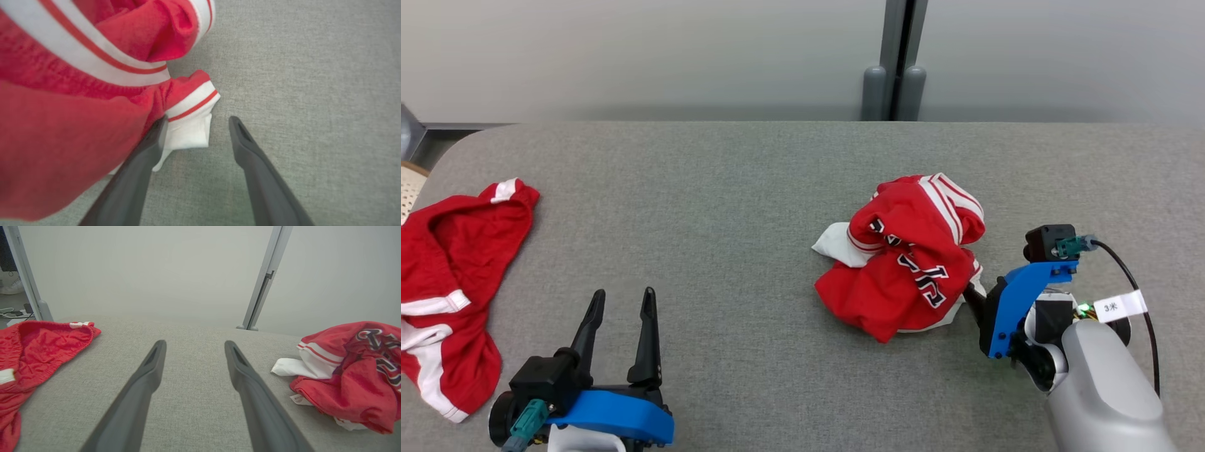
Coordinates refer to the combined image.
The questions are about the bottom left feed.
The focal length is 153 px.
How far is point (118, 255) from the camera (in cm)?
59.1
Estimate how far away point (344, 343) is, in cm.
20.3
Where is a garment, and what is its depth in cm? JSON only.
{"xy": [350, 374], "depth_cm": 18.9}
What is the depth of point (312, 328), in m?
0.735
